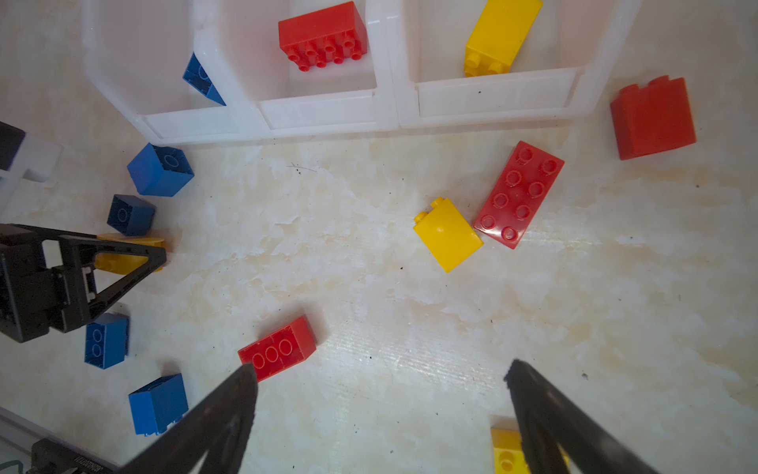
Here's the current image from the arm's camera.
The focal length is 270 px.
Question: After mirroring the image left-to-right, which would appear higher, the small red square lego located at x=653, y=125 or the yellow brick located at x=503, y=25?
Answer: The yellow brick

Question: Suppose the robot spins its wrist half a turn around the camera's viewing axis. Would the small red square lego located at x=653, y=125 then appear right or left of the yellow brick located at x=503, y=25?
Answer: Left

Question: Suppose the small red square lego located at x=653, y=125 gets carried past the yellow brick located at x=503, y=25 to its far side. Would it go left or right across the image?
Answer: Left

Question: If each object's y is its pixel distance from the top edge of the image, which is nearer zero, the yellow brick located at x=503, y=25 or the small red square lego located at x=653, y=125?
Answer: The yellow brick

